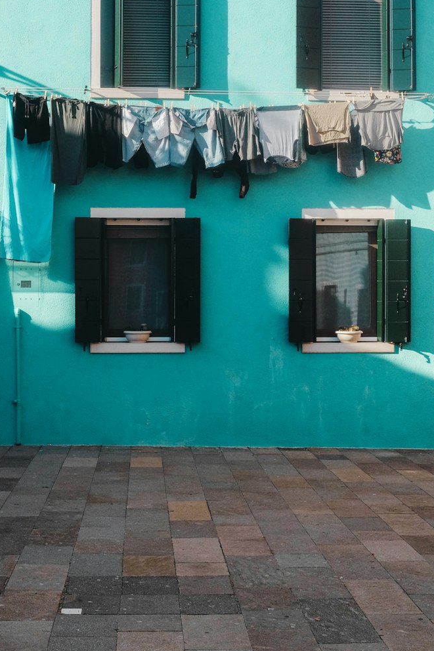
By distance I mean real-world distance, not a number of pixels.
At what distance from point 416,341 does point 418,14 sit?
4153 mm

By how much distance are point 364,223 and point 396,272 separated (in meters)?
0.78

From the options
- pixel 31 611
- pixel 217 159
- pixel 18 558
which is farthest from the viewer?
pixel 217 159

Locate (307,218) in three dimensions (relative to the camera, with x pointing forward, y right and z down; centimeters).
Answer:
(1099, 113, -133)

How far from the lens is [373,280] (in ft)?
37.3

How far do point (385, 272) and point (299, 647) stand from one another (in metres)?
6.51

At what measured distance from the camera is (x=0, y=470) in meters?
9.65

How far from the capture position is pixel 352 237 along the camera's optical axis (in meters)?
11.4

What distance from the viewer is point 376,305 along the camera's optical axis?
37.0 ft

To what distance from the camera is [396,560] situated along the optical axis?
6.73 m

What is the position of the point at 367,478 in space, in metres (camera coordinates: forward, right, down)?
(9.55, 1.60, 1.62)

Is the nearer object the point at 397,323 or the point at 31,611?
the point at 31,611

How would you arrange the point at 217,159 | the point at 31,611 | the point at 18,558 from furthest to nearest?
the point at 217,159 → the point at 18,558 → the point at 31,611

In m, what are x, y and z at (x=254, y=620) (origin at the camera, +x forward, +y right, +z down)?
(5.58, 0.23, 1.80)

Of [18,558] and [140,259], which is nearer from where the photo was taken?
[18,558]

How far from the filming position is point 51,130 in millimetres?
10440

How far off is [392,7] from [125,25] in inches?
132

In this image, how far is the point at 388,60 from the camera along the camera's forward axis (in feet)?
35.9

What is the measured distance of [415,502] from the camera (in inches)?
335

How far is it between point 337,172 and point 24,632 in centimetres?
724

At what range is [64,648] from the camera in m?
5.11

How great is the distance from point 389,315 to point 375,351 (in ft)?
1.58

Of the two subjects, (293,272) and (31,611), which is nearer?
(31,611)
